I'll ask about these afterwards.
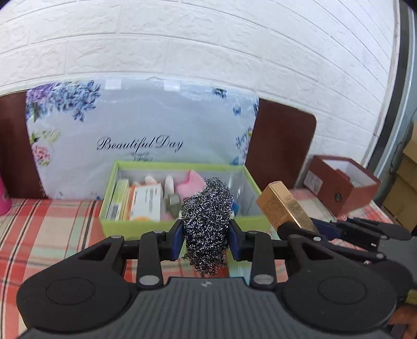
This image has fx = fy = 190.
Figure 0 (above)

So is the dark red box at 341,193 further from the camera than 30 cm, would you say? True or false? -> true
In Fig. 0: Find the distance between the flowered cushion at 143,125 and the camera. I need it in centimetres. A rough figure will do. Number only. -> 34
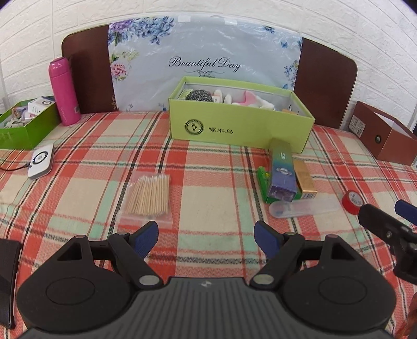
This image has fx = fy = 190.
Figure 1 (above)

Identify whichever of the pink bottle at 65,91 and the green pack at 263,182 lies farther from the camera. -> pink bottle
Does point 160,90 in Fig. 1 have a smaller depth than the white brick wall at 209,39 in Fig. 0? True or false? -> false
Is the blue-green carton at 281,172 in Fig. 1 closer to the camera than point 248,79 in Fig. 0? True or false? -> true
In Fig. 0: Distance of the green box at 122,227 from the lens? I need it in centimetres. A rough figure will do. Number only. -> 25
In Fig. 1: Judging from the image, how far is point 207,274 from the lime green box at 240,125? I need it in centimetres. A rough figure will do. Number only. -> 26
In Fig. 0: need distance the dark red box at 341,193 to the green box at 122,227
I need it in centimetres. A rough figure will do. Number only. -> 53
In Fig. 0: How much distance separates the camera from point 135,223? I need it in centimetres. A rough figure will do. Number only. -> 25
